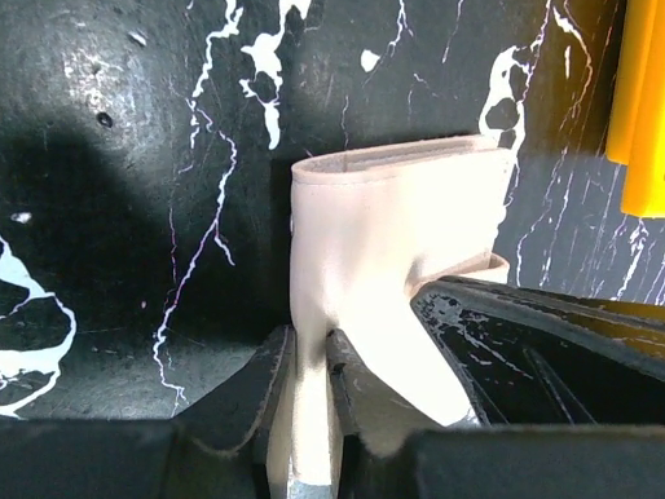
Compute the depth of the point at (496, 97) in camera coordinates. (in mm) 170
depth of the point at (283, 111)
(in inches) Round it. 5
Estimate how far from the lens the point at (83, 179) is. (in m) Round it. 0.10
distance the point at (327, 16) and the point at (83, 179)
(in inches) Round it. 3
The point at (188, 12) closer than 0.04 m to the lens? no
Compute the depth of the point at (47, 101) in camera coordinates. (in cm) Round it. 10
